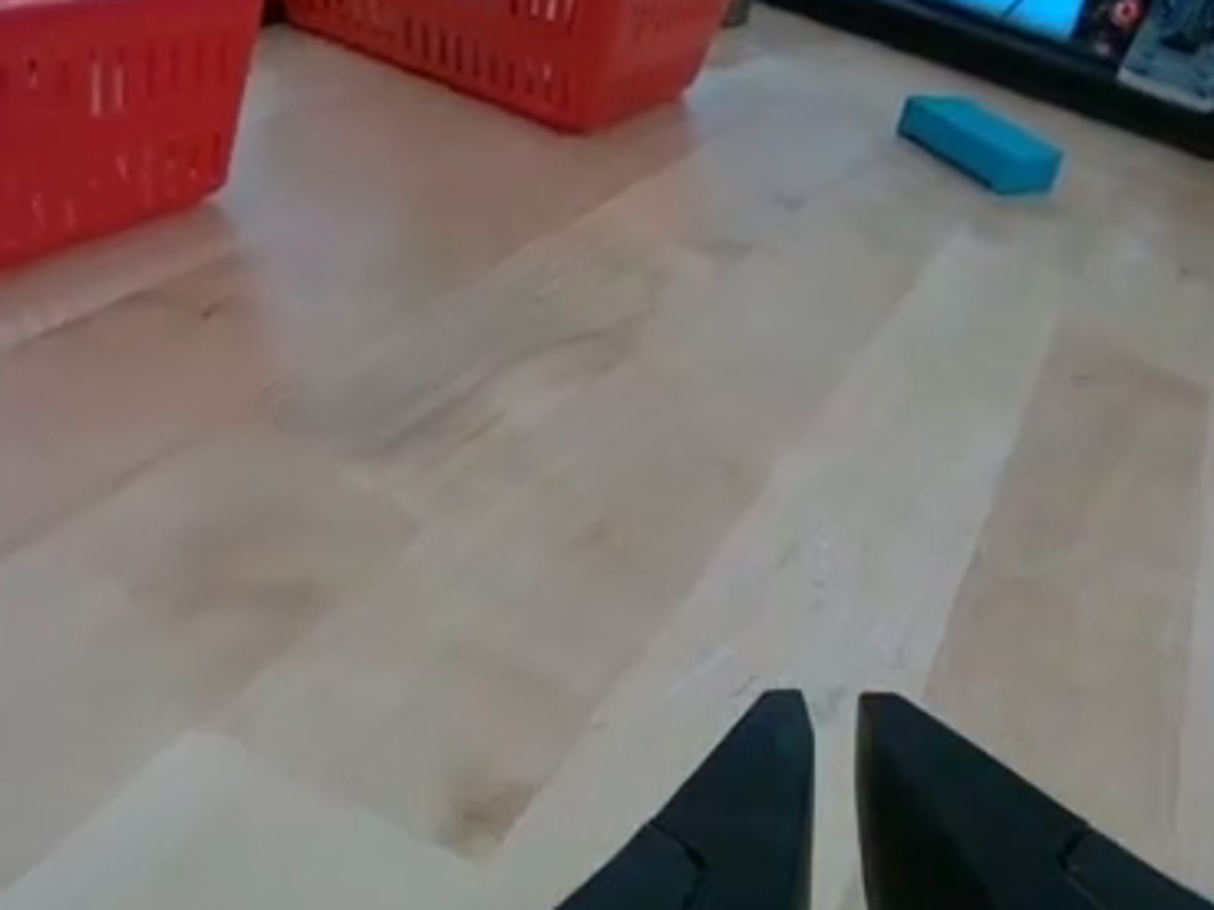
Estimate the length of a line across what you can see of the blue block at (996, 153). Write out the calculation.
Real size ≈ 6.7 cm
Edge pixels: (909, 103), (1049, 183)
Size in the image = √((1049 − 909)² + (183 − 103)²) = 161 px
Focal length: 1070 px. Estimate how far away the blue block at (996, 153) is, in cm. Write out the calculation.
Distance = focal length × real size / size in the image = 1070 × 6.7 / 161 = 44.5 cm
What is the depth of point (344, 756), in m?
0.15
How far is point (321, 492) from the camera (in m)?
0.20
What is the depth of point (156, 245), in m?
0.25
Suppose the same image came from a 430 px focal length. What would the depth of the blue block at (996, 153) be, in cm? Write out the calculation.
Distance = focal length × real size / size in the image = 430 × 6.7 / 161 = 17.9 cm
